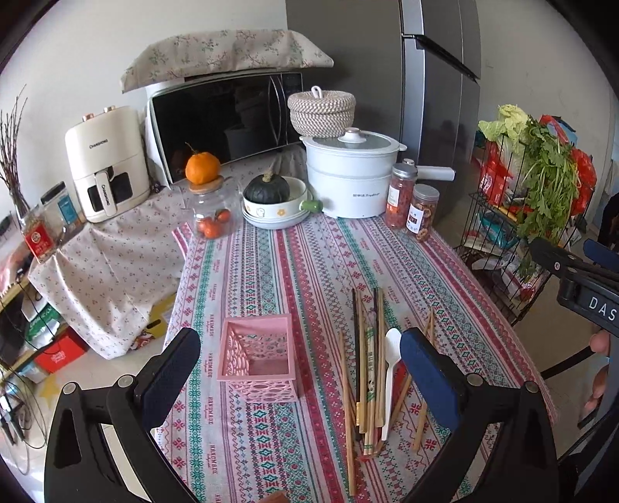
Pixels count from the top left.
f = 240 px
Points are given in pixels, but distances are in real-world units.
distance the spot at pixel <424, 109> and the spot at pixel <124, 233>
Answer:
92.2 cm.
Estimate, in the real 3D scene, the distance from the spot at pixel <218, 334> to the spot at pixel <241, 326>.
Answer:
12.0 cm.
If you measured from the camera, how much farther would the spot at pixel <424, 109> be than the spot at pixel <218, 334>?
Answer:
17.2 cm.
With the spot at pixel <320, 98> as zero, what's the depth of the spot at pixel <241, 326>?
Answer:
-23.2 cm.
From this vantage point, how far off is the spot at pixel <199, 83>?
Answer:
42.0 cm.
